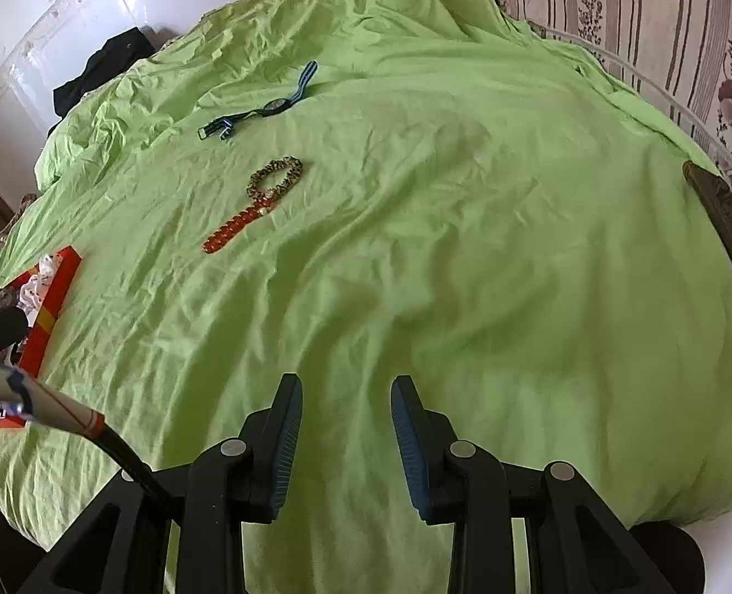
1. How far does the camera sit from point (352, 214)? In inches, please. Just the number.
10.0
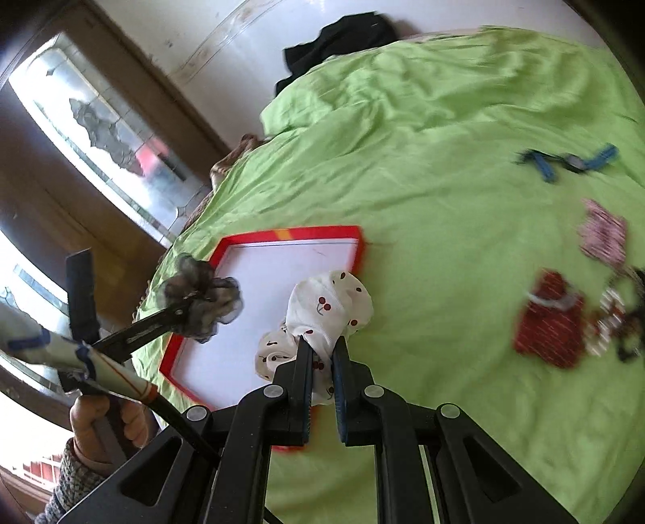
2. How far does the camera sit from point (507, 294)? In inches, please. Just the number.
7.3
